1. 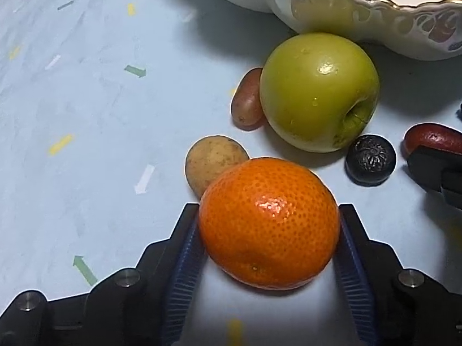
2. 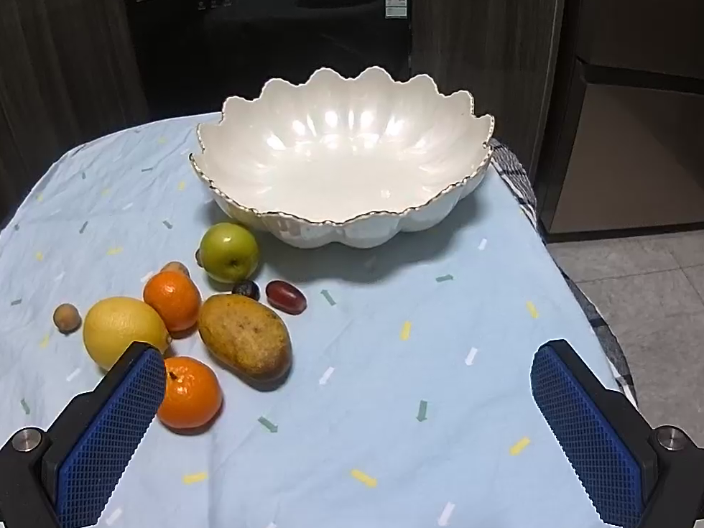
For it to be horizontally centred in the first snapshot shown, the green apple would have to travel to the left.
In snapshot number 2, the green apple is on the left.
